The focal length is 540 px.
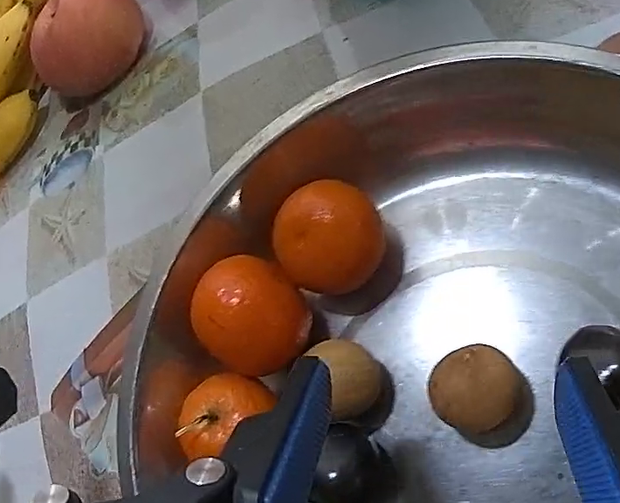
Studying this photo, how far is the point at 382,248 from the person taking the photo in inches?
6.70

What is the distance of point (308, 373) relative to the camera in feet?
0.361

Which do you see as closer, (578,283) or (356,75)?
(578,283)

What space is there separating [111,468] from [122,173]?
0.142 m

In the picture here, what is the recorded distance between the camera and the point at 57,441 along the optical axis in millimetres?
231

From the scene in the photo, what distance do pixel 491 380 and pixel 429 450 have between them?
1.40 inches

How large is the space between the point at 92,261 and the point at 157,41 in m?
0.137

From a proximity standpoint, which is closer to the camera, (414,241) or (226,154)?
(414,241)

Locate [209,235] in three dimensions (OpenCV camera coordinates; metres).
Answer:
(-0.036, -0.005, 0.187)

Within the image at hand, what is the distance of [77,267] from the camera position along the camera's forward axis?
25.6 cm

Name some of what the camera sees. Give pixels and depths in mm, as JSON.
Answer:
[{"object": "brown fruit", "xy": [474, 388], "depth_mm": 138}]

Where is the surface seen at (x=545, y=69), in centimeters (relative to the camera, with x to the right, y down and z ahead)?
(7.1, -5.7, 14.7)

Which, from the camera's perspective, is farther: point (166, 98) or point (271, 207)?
point (166, 98)

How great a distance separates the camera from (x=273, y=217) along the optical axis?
0.192 metres

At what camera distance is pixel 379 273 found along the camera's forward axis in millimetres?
183

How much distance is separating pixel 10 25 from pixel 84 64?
0.077 m

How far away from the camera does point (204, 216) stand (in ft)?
0.607

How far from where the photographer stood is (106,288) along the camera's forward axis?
9.51 inches
